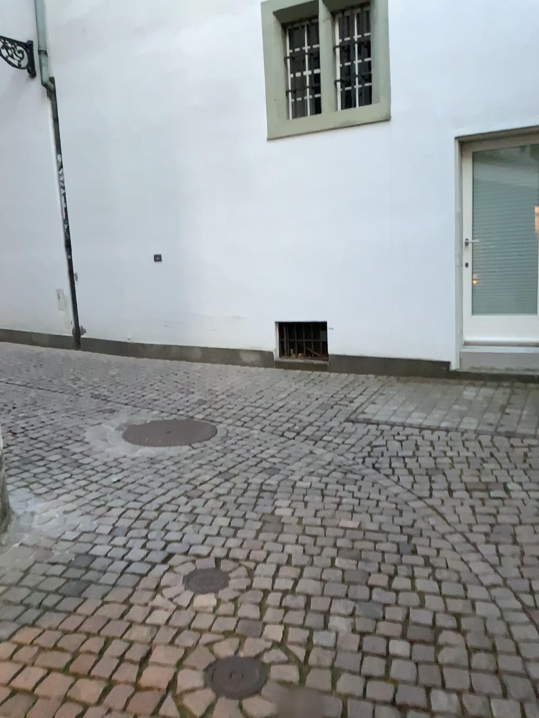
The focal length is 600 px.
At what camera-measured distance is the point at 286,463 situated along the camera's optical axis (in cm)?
397

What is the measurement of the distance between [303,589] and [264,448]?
1844 millimetres

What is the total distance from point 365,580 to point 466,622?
44cm

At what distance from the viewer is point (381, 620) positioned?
2.25 metres

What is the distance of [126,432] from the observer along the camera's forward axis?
463 centimetres

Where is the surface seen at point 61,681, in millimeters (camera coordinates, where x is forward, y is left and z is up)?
(1943, 671, -1074)

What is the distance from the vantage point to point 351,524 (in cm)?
305

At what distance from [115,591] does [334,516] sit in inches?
47.4

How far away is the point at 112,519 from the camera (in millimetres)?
3111

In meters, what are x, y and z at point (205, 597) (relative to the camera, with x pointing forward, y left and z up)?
(2.41, 0.25, -0.99)

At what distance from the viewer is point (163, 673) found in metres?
1.97

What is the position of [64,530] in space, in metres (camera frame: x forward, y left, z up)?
(2.98, 1.01, -0.89)

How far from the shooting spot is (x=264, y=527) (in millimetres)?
3031

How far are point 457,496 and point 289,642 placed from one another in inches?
62.0

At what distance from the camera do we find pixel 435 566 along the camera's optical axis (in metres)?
2.63

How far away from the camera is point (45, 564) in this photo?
2.67 metres
